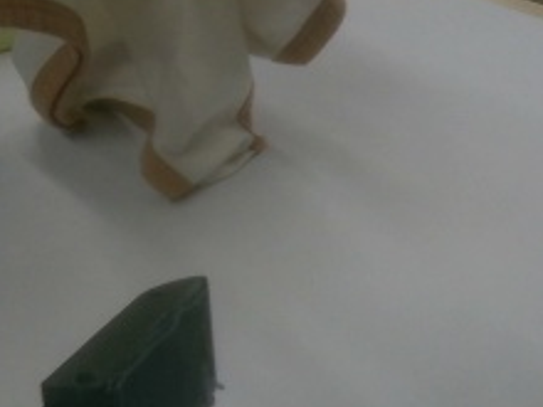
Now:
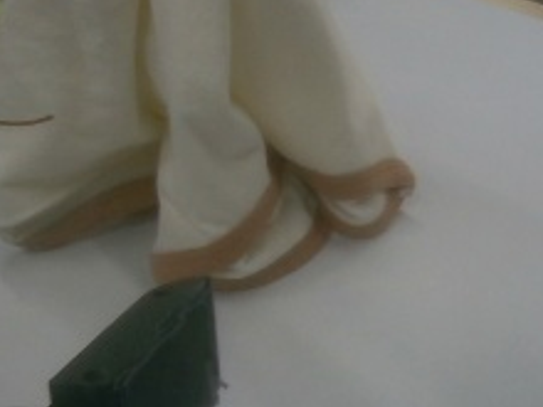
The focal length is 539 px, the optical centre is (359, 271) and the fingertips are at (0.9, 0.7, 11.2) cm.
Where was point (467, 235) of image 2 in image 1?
[456, 222]
